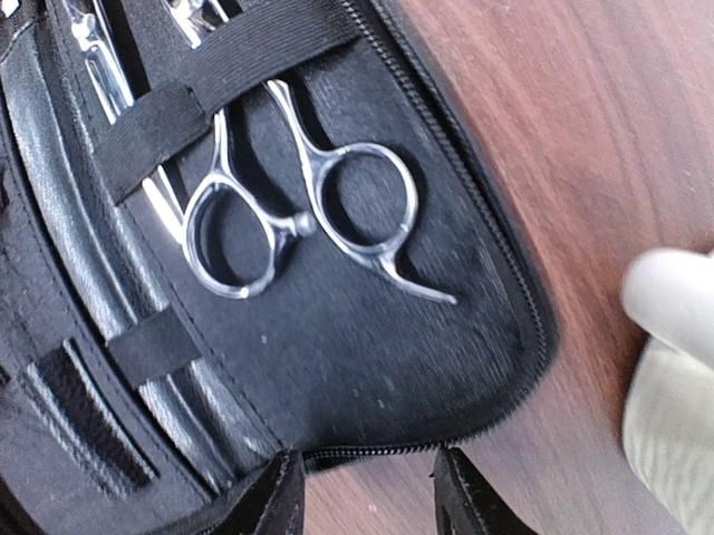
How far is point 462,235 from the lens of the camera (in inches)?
3.41

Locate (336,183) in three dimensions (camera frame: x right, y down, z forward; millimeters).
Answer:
(-6, -19, 85)

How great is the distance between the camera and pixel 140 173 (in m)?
0.083

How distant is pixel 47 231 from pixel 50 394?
0.168ft

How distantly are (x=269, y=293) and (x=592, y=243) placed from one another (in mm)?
87

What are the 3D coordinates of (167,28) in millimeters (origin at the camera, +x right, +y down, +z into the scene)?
(-52, -64, 78)

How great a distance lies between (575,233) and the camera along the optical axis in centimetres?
9.0

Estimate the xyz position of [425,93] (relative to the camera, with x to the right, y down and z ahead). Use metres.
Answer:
(0.014, -0.039, 0.078)

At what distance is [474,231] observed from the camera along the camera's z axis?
0.282 feet

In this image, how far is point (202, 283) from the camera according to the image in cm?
9.2

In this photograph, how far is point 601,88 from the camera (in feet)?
0.266

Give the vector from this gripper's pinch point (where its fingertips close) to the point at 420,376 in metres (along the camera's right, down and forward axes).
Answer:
(0.013, -0.026, 0.003)

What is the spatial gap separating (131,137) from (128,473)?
0.342ft

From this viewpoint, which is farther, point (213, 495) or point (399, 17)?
point (213, 495)

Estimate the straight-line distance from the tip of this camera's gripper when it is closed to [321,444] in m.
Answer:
0.016

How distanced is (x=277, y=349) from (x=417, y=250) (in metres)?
0.044

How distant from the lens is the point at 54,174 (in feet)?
0.286

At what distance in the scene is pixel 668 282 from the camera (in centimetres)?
5.5

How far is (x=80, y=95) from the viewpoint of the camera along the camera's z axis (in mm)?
83

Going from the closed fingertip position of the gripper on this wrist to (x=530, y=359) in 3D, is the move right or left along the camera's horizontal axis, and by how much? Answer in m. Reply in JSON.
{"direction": "right", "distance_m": 0.044}

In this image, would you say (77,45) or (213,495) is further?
(213,495)

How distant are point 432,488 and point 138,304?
0.109 m

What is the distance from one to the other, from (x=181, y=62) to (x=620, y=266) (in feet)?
0.431

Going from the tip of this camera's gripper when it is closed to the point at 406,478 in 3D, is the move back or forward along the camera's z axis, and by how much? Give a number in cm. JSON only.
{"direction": "forward", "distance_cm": 1.8}

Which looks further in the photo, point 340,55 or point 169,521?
point 169,521
